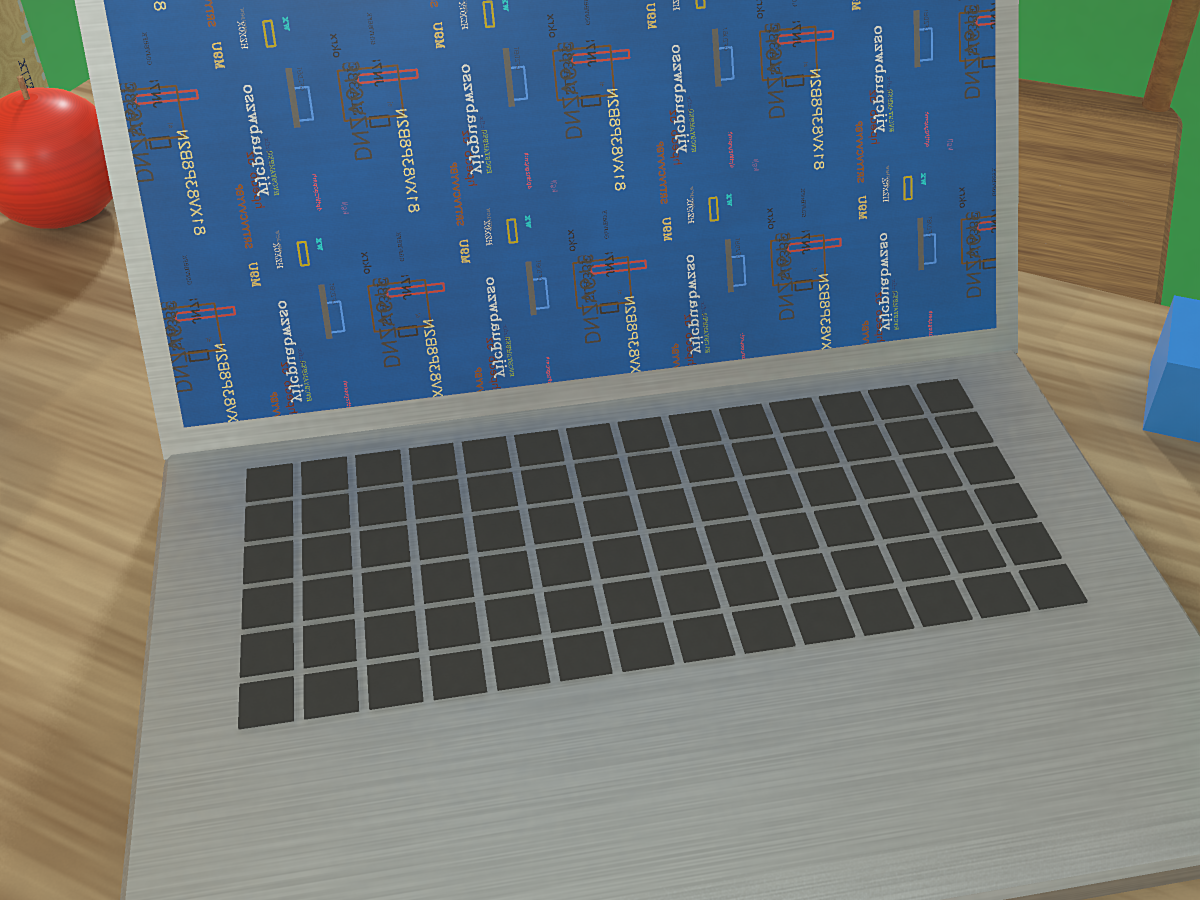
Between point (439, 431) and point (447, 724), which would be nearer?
point (447, 724)

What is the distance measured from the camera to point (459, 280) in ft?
1.533

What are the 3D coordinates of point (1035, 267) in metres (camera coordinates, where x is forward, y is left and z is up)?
(1.176, -0.391, 0.164)

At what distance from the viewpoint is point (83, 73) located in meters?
2.464

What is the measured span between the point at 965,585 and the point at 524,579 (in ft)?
0.463

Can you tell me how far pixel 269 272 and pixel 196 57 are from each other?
2.92 inches

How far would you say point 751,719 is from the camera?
1.256ft

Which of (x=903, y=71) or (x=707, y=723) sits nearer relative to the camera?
(x=707, y=723)

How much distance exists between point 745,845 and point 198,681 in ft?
0.557

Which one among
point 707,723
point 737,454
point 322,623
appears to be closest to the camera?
point 707,723

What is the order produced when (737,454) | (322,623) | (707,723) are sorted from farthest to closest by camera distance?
1. (737,454)
2. (322,623)
3. (707,723)

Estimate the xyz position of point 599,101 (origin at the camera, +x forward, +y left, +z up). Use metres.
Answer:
(0.458, 0.000, 0.122)

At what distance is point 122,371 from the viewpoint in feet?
1.718

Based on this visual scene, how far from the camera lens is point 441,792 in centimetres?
36.6

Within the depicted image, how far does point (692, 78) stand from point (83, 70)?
7.631 feet

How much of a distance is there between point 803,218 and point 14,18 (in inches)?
20.34

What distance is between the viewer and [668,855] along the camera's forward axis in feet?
1.152

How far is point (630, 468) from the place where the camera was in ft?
1.509

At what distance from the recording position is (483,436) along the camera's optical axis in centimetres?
47.4

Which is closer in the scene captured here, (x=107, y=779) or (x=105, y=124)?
(x=107, y=779)

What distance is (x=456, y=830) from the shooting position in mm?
358

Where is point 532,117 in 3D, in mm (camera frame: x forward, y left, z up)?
(456, 23, 116)

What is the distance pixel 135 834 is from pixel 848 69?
341mm
